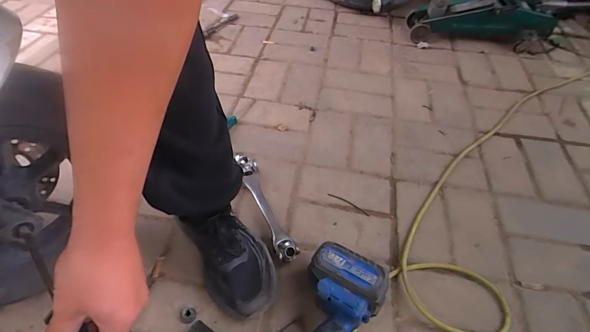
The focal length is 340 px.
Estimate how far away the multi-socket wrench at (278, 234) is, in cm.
64.9
